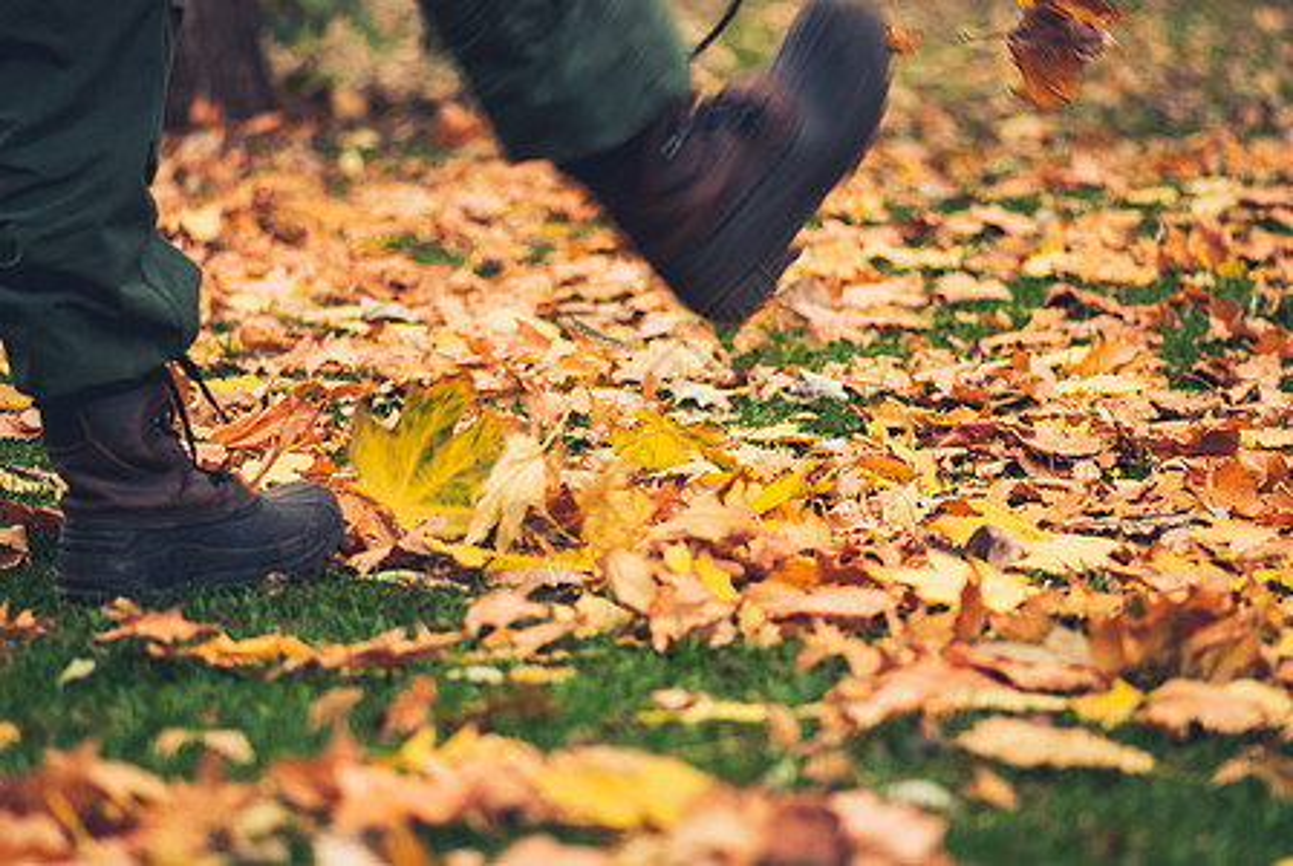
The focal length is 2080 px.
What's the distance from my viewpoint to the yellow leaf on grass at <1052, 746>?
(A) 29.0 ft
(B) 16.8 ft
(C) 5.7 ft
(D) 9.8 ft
(C)

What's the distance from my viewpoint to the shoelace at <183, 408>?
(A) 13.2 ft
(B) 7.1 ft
(B)

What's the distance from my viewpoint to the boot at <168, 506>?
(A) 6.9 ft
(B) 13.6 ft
(A)

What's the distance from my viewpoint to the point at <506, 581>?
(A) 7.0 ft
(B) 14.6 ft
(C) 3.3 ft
(A)

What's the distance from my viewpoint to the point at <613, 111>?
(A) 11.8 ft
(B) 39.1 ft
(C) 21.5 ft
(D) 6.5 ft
(D)

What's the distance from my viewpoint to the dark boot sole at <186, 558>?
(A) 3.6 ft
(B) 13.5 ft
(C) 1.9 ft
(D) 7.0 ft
(D)

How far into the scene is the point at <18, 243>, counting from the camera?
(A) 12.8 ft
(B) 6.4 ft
(B)

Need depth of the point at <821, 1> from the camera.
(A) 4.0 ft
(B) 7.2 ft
(B)

